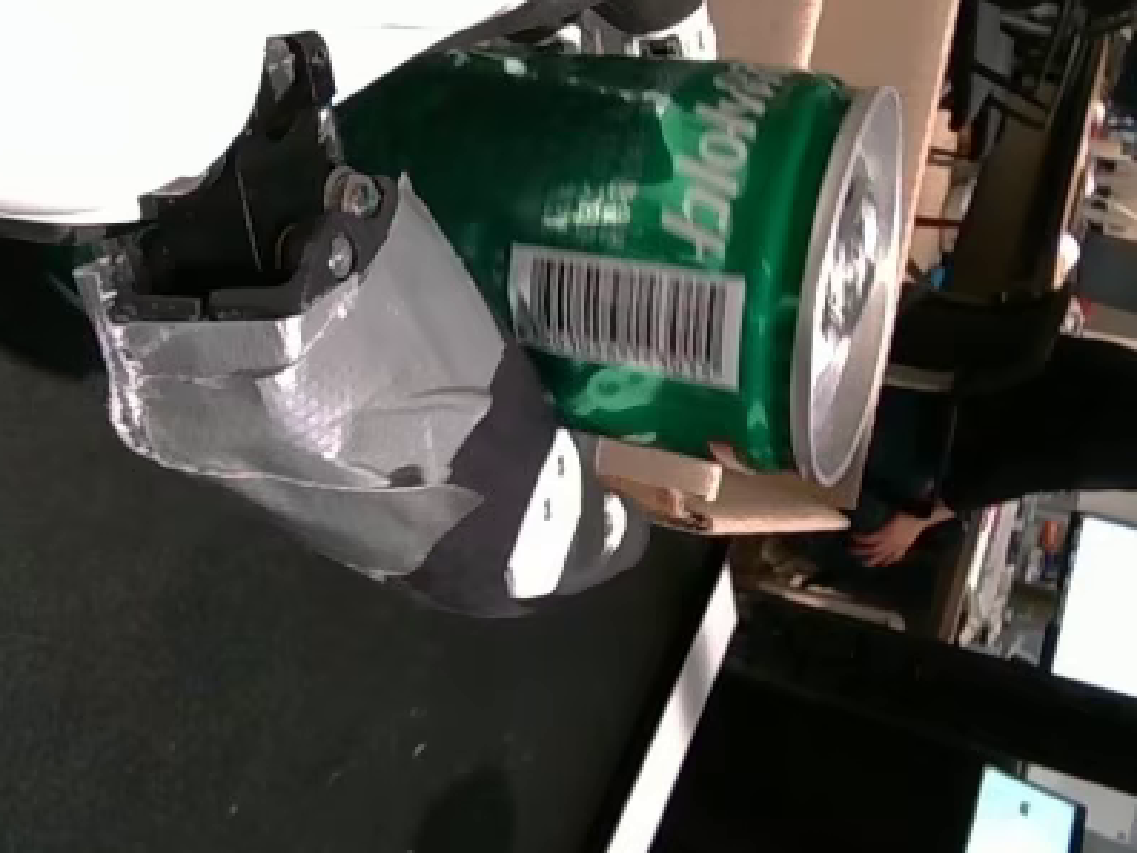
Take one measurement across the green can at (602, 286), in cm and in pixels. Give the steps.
True size ≈ 4.8 cm
Edge pixels: (577, 428), (644, 62)
Size in the image = √((644 − 577)² + (428 − 62)²) = 372 px
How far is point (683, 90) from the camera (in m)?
0.14
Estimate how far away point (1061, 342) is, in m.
1.60
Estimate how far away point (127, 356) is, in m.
0.11
